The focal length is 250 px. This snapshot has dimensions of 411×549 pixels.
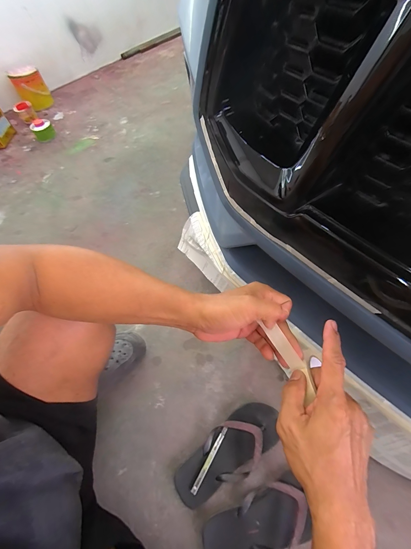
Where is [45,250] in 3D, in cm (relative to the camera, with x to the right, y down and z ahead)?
(-18.5, -2.8, 29.4)

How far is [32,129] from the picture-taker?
1.235 metres

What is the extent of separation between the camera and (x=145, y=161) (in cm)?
113.3

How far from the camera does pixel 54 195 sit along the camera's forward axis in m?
1.074

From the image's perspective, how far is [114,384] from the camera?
0.650 metres

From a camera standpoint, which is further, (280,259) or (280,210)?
(280,259)

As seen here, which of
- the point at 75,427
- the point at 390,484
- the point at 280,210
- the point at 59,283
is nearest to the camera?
the point at 59,283

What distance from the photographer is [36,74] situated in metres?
1.299

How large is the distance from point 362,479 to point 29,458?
326 millimetres

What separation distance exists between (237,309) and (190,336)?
1.552 ft

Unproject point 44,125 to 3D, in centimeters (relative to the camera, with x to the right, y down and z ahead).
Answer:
(-78.2, -72.0, 122.9)

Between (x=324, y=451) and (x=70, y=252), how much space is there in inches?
13.20

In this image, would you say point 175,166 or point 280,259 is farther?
point 175,166

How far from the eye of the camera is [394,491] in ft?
1.743

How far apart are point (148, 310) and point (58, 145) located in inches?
53.57

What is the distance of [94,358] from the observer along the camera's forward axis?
39.6 centimetres

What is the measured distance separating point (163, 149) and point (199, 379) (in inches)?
40.04

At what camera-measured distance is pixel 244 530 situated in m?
0.504

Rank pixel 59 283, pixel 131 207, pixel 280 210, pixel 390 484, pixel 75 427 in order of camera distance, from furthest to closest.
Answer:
1. pixel 131 207
2. pixel 390 484
3. pixel 75 427
4. pixel 280 210
5. pixel 59 283

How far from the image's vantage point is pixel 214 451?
0.569 m

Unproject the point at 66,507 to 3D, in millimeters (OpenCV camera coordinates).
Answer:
(-163, 273, 297)

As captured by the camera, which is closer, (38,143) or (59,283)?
(59,283)

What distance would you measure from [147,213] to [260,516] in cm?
91.6
